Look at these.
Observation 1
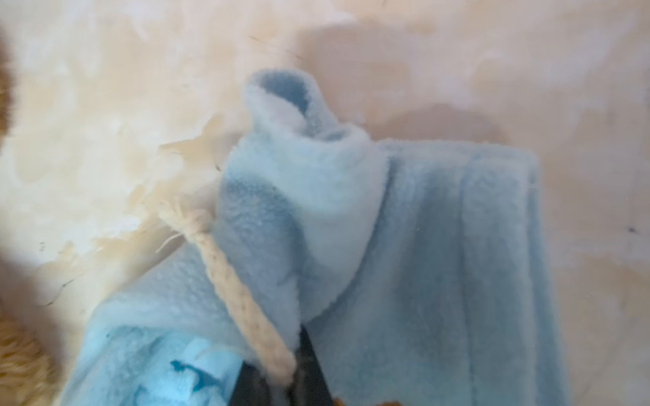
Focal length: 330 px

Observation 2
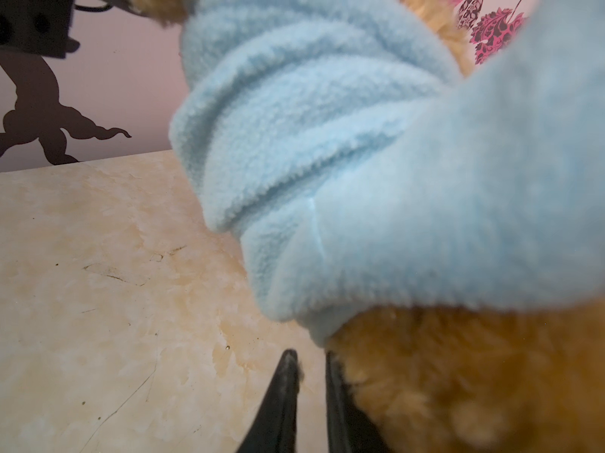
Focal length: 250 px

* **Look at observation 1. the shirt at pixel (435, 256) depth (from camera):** 0.11 m
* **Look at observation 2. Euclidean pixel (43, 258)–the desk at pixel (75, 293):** 0.07 m
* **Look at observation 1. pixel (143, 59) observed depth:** 0.12 m
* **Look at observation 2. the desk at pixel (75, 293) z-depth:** 0.26 m
